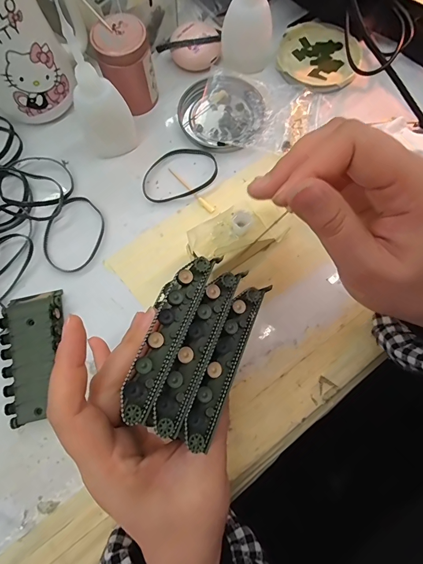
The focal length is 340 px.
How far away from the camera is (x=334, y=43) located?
0.343 m

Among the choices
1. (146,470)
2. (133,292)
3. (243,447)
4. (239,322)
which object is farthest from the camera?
(133,292)

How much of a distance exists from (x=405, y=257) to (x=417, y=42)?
0.940 ft

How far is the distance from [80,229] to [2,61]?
13.5cm

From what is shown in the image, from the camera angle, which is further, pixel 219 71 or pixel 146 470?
pixel 219 71

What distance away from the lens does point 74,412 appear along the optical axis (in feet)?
0.507

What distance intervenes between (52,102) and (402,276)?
1.030 ft

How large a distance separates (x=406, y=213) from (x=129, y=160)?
0.804 ft

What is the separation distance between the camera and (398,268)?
0.161m

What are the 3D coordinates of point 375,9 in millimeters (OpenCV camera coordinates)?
(156, -260, 325)

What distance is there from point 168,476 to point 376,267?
0.145 m

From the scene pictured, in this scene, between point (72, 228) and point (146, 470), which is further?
point (72, 228)

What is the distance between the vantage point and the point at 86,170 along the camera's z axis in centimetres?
31.1

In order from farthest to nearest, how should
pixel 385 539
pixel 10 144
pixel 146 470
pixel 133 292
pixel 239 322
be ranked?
pixel 385 539 → pixel 10 144 → pixel 133 292 → pixel 239 322 → pixel 146 470

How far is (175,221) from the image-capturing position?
11.66 inches

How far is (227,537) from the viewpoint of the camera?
21.9 centimetres

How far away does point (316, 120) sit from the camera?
315 millimetres

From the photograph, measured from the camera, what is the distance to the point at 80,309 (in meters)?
0.273

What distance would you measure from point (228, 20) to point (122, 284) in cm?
24.7

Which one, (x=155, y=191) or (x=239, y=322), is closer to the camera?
(x=239, y=322)

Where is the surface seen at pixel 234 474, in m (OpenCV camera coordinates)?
(0.016, 0.136, 0.240)

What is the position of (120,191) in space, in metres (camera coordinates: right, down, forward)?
(-0.082, -0.080, 0.305)

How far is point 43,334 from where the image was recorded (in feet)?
0.848
